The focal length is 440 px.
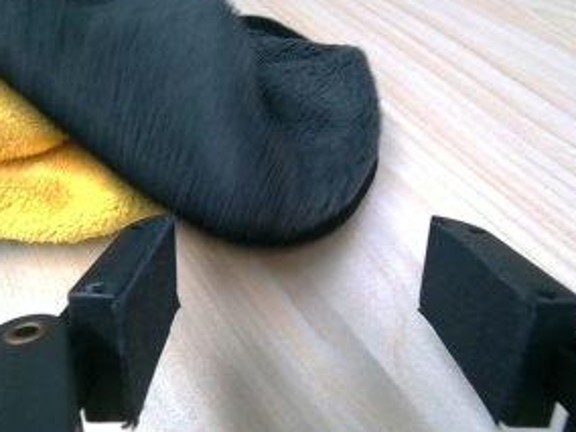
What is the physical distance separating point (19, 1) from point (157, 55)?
4.3 cm

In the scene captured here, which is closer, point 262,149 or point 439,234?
point 439,234

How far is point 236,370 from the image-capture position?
121 millimetres

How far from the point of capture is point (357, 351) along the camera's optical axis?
125mm

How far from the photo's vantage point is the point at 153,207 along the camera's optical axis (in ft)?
0.477

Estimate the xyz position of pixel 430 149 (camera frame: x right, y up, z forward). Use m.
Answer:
(0.053, 0.025, 0.169)

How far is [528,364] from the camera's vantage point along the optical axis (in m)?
0.069

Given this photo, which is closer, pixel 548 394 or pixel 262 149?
pixel 548 394

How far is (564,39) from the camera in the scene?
0.209 m

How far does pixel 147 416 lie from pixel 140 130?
0.263ft

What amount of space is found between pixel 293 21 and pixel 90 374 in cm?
20.2

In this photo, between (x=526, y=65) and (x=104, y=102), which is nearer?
(x=104, y=102)

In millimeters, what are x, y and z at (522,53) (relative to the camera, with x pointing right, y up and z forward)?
(104, 72, 203)

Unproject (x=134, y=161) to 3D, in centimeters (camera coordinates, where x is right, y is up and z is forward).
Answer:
(-4.7, 1.7, 13.2)

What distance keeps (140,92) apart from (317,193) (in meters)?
0.059

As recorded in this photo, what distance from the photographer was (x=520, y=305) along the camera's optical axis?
69 millimetres

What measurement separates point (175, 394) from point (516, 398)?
0.083 meters

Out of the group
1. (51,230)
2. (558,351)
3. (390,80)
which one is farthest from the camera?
(390,80)

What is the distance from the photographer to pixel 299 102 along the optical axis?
150mm

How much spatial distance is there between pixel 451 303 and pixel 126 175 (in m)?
0.100

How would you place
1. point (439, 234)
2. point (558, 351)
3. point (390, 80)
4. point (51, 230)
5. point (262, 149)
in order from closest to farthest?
point (558, 351) → point (439, 234) → point (262, 149) → point (51, 230) → point (390, 80)

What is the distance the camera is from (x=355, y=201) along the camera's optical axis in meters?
0.151

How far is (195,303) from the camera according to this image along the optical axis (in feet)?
0.435
